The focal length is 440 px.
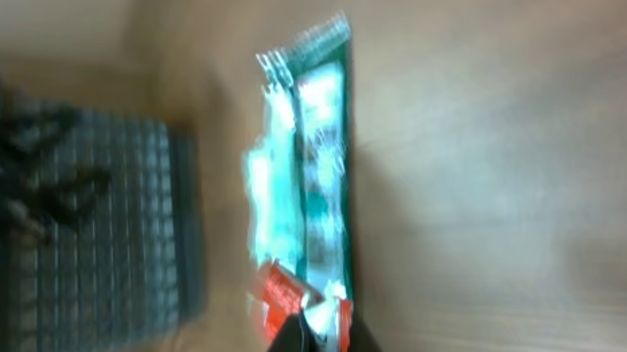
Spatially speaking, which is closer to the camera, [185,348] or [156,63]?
[185,348]

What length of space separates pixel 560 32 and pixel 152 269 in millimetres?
597

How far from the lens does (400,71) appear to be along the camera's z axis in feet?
1.072

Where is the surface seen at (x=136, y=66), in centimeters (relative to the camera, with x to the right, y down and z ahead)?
(-40.6, -25.2, 101.0)

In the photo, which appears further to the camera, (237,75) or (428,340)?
(237,75)

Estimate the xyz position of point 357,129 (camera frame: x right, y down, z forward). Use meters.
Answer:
(0.037, -0.039, 0.370)

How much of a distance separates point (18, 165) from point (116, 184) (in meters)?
0.279

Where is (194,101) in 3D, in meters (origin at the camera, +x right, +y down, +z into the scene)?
(-0.197, -0.124, 0.730)

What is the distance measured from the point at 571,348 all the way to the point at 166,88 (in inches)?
32.80

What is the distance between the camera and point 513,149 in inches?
9.83

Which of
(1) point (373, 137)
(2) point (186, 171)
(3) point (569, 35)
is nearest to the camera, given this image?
(3) point (569, 35)

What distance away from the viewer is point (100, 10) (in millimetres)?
793

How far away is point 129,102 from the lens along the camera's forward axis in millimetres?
1020

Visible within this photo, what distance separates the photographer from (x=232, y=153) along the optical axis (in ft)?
1.959

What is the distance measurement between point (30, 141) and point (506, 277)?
39.6 cm

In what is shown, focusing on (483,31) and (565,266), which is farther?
(483,31)

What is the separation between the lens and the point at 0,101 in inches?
22.25

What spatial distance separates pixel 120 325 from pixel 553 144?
0.587 meters

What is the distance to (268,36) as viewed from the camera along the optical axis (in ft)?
1.669

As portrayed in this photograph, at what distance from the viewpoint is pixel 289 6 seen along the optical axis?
0.466 metres

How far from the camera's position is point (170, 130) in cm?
72.7

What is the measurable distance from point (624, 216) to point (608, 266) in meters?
0.026

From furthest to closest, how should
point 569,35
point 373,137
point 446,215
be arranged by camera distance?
point 373,137 → point 446,215 → point 569,35
